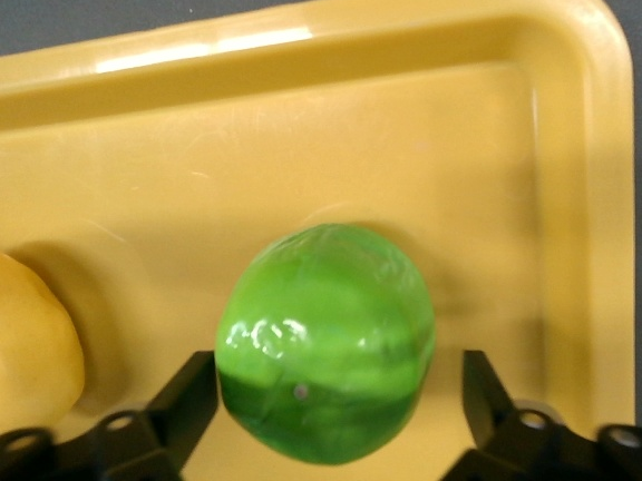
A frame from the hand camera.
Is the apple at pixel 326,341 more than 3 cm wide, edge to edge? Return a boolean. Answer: True
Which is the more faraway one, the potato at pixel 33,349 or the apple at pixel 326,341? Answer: The potato.
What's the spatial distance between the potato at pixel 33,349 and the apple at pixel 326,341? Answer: 13.8 cm.
